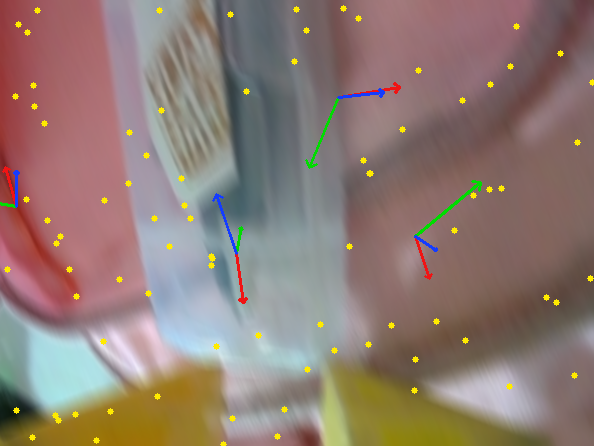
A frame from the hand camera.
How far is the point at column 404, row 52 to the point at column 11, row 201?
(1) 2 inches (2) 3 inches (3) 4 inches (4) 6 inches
4
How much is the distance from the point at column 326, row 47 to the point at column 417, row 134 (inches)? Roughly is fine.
1 inch
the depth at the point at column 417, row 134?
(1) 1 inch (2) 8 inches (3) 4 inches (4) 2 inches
3
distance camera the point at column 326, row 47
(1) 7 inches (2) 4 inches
2
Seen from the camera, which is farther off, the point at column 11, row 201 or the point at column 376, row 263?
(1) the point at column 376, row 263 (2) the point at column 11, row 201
2
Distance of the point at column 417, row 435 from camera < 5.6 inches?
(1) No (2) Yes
2
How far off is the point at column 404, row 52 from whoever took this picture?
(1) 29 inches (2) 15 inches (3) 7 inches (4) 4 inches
4
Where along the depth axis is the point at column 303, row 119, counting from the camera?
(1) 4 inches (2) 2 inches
1
